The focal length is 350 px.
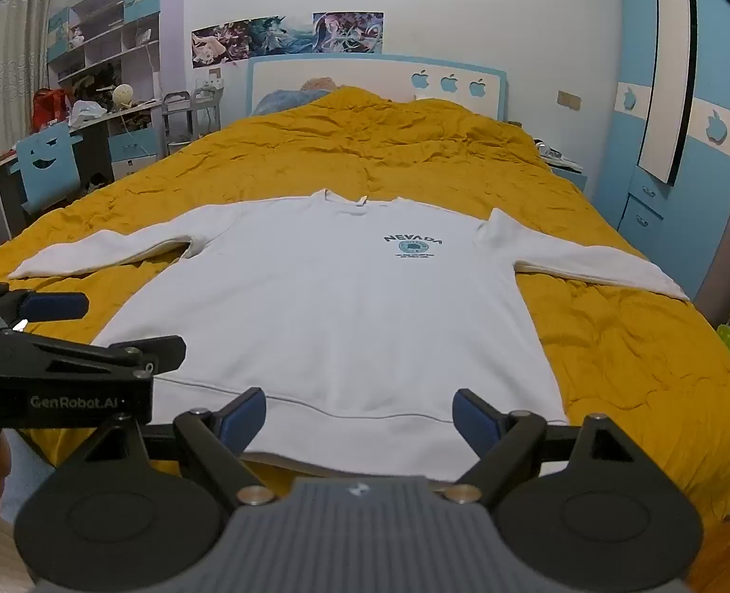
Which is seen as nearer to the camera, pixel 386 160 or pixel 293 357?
pixel 293 357

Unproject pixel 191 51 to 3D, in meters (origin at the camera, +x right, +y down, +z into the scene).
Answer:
(-1.171, -1.697, 1.768)

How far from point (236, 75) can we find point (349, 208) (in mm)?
1916

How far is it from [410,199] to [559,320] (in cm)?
45.2

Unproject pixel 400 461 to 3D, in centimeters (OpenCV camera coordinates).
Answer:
(2.6, 11.8, 23.4)

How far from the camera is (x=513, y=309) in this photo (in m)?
0.40

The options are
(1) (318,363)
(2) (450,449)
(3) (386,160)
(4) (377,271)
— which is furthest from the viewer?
(3) (386,160)

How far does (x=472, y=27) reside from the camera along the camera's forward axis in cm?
157.9

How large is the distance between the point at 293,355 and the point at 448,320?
0.17 meters

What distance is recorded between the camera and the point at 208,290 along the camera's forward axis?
415mm

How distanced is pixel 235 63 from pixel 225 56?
0.318 ft

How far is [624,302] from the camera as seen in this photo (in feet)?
1.54

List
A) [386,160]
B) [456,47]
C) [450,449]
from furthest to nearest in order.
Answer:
[456,47] → [386,160] → [450,449]

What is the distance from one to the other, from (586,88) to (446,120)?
1174mm

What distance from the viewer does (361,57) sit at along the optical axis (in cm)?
176.4

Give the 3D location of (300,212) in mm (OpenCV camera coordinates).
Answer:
(-128, -169, 683)

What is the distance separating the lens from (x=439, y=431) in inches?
9.99

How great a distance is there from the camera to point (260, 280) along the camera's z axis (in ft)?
1.48

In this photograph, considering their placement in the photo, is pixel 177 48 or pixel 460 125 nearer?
pixel 460 125

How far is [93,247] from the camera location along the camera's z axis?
52.6cm

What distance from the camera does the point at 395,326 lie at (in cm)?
37.8

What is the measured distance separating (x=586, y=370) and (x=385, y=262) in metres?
0.32

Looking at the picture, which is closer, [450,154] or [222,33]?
[450,154]
